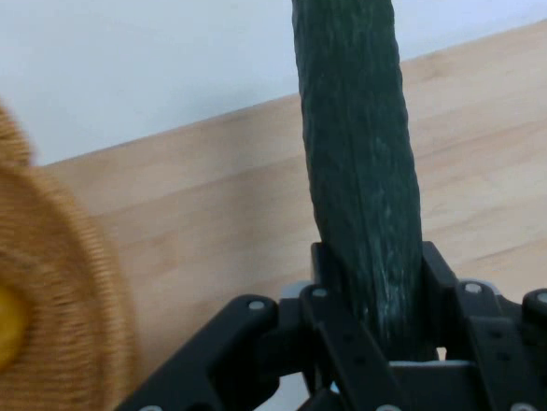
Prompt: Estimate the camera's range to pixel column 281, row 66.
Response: 39.3 cm

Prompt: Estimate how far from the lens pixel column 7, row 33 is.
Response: 39.9 cm

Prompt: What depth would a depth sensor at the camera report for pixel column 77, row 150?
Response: 38.5 cm

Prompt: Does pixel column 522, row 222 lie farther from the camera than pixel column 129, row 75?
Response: no

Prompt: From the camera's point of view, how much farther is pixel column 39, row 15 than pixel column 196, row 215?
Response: 5.4 cm

